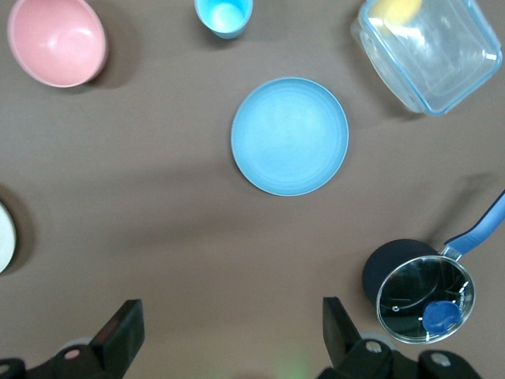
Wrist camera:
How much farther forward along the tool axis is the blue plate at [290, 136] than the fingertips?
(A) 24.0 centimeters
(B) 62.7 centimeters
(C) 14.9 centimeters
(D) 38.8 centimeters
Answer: (D)
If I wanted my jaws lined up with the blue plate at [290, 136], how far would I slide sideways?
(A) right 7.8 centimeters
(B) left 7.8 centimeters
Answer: (A)
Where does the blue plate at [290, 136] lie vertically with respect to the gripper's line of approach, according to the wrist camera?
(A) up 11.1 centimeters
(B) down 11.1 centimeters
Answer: (A)
